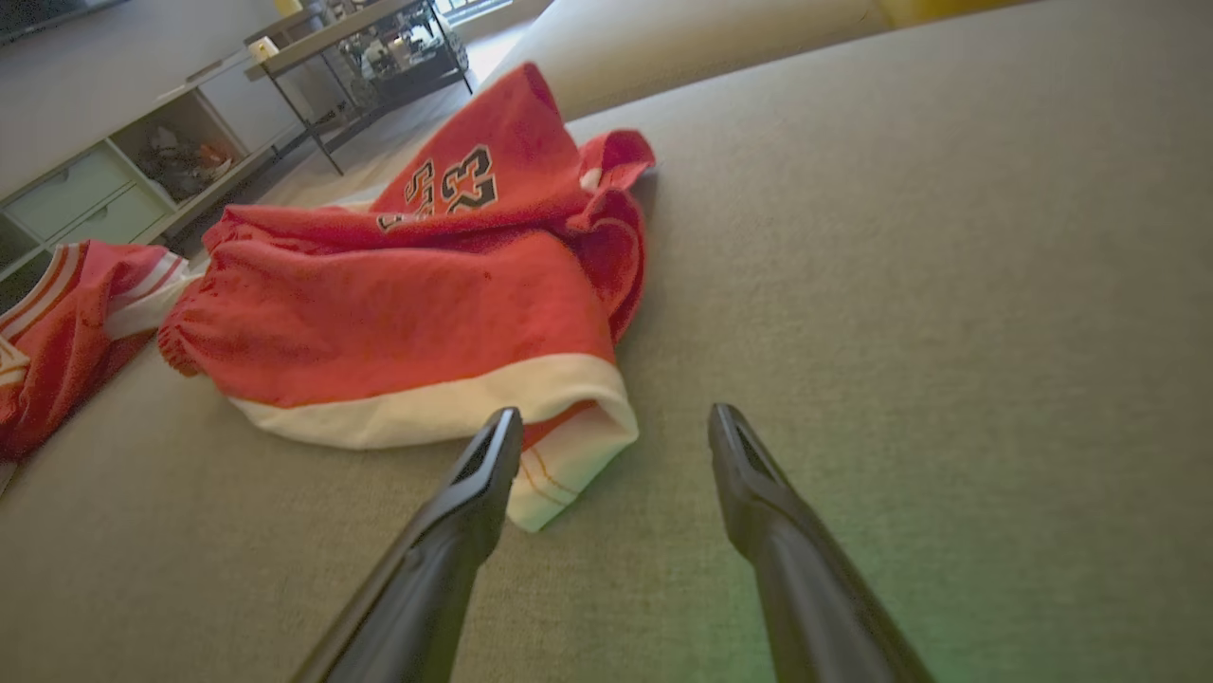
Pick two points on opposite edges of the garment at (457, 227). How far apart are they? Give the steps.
True span ~ 16.2 cm
Endpoints: (374, 447), (518, 69)
Span in pixels = sqrt((518 - 374)**2 + (447 - 69)**2) = 404 px
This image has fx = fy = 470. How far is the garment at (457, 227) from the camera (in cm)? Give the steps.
Distance from the camera = focal length * true span / span in pixels = 470 * 16.2 / 404 = 18.8 cm
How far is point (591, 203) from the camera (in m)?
0.16
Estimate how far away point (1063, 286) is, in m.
0.14
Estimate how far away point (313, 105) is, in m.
2.62
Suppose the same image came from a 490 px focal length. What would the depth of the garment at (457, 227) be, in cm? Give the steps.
Distance from the camera = focal length * true span / span in pixels = 490 * 16.2 / 404 = 19.6 cm
